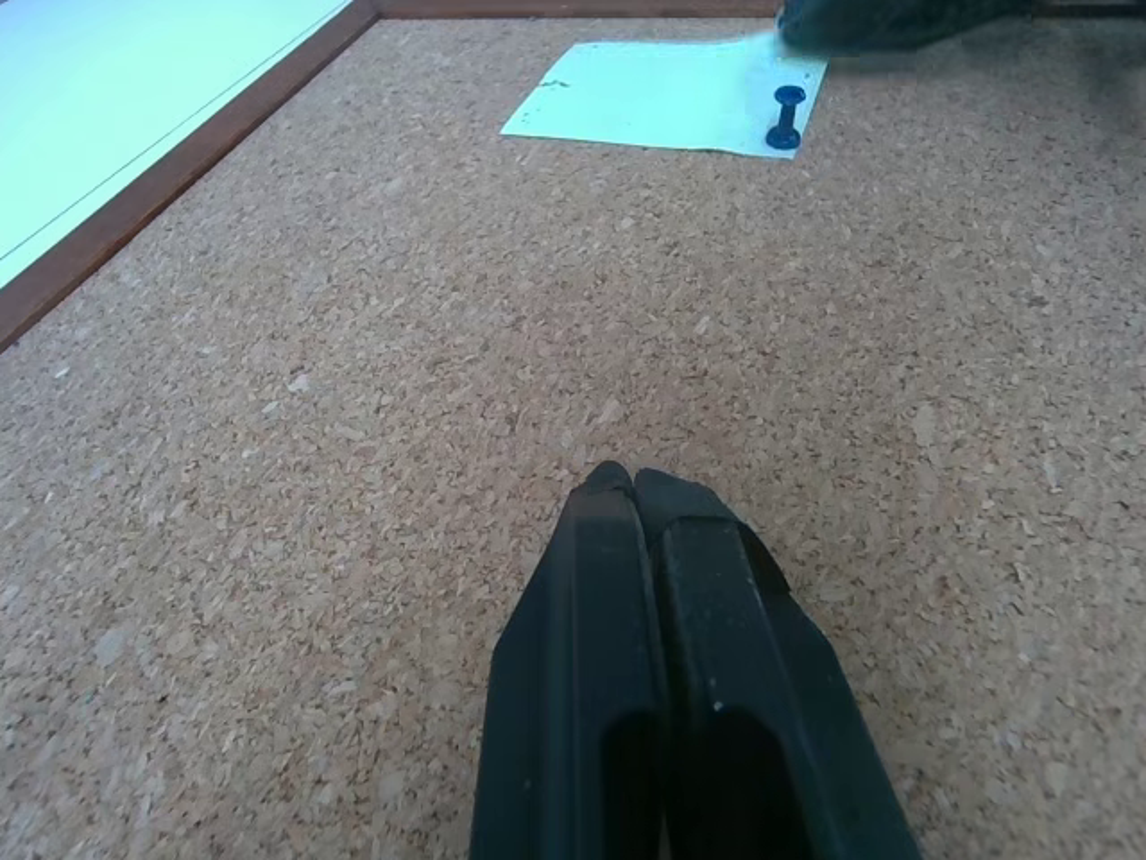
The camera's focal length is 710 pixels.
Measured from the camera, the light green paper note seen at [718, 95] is 17.9 cm away.
